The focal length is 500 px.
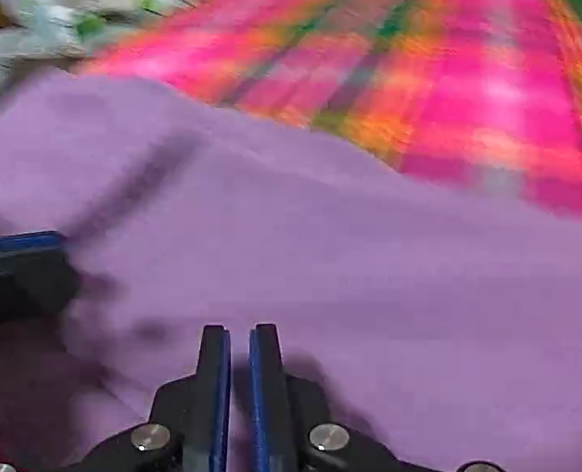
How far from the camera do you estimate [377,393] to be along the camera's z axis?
13.4 centimetres

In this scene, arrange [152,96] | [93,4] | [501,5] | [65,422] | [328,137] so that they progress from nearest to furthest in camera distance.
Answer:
[65,422]
[328,137]
[152,96]
[501,5]
[93,4]

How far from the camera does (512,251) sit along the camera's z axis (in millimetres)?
159

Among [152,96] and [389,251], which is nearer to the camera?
[389,251]

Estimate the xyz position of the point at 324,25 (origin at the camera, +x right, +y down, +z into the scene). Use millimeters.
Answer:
(34, -195, 430)

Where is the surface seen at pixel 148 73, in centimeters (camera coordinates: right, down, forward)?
(-11.9, -13.7, 39.0)

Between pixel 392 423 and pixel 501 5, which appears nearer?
pixel 392 423

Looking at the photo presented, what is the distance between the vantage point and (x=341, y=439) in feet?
0.27

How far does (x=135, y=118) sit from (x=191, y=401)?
0.20 metres

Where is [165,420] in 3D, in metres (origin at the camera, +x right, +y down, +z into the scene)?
(-0.023, 0.036, 0.087)

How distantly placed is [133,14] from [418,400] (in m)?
1.21

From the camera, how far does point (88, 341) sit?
16.0 centimetres

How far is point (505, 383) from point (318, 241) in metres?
0.08

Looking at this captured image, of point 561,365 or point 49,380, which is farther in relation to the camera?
point 49,380

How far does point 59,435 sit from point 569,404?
15.2cm

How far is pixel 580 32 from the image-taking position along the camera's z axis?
376 millimetres

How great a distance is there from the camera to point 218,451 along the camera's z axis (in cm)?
8.0

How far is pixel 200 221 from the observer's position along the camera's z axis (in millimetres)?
192

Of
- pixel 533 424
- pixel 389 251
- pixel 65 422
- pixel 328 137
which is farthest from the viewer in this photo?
pixel 328 137

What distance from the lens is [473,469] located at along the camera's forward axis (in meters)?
0.07

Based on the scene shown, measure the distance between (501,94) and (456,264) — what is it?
187 millimetres

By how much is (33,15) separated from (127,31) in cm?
38.2

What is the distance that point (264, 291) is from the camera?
0.16 m
